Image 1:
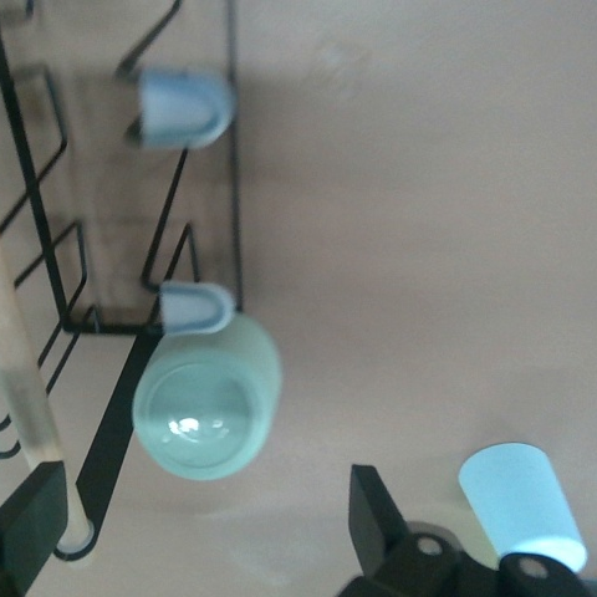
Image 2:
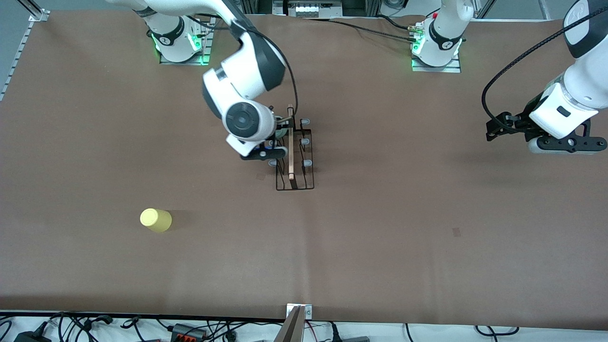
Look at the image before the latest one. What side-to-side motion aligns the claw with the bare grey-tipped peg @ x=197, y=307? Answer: 0.006 m left
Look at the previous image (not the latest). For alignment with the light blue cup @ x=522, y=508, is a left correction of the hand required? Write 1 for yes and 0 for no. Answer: 0
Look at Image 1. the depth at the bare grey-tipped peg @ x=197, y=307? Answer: ~0.168 m
